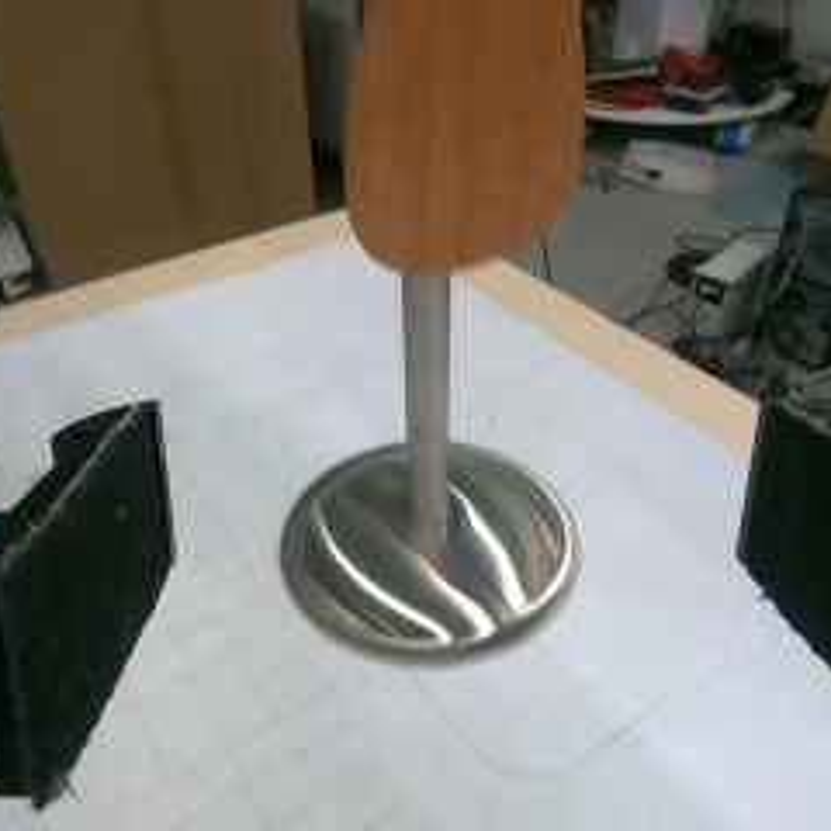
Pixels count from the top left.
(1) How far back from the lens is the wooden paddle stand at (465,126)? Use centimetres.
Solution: approx. 20.6 cm
